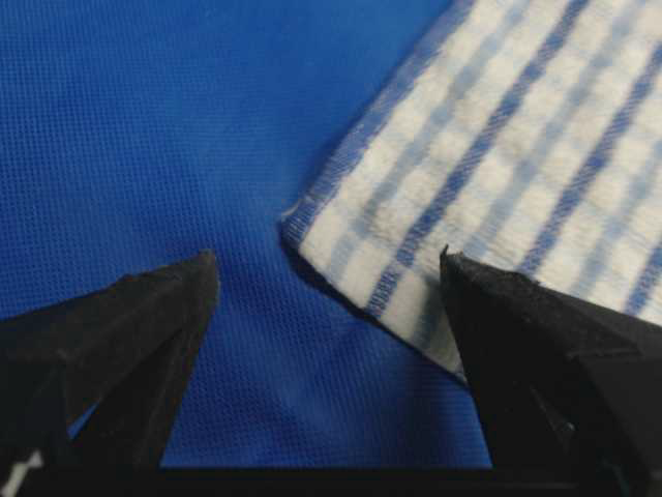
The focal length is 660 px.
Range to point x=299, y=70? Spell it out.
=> Seventeen centimetres
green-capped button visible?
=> No
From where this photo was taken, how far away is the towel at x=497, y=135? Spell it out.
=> Seventeen centimetres
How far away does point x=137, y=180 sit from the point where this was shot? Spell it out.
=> Sixteen centimetres
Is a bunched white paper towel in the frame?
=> No
